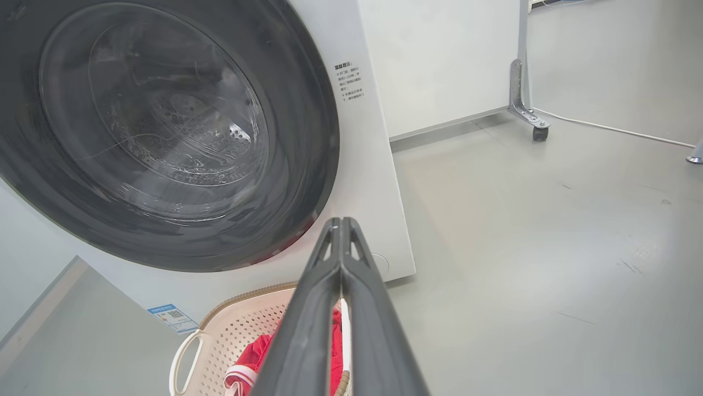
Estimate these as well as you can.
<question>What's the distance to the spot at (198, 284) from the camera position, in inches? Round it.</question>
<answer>Approximately 21 in.</answer>
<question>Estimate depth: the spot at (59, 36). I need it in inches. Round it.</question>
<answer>I'd say 11 in.</answer>
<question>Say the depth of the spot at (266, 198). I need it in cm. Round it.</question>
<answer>Estimated at 43 cm.</answer>
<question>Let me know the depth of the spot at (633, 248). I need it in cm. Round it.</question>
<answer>It's about 53 cm away.</answer>
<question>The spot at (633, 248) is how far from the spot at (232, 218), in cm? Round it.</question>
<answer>Just about 77 cm.</answer>
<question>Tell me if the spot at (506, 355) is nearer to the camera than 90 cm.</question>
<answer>Yes</answer>
